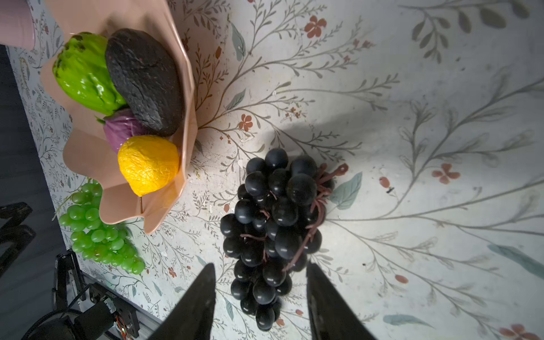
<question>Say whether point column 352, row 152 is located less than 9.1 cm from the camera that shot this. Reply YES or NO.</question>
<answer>NO</answer>
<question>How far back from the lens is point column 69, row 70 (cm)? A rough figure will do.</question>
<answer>18 cm</answer>
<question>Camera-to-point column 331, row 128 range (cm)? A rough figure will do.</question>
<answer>15 cm</answer>
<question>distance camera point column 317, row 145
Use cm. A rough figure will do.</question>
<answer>16 cm</answer>
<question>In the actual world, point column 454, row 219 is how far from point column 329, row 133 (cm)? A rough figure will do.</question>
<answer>9 cm</answer>
